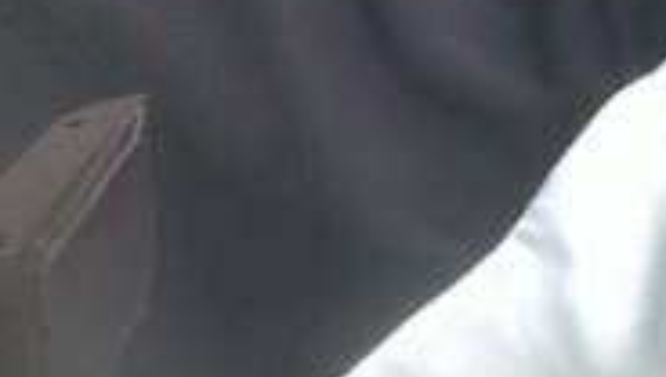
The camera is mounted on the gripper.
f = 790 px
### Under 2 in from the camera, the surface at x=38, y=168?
No.

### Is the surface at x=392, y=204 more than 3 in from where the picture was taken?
Yes.

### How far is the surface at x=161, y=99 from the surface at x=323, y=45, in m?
approx 0.037 m

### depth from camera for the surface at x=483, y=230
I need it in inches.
Around 5.6 in.

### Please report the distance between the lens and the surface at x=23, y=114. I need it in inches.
Maybe 6.8 in.

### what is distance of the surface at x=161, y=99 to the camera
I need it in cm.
Close to 16.8 cm.

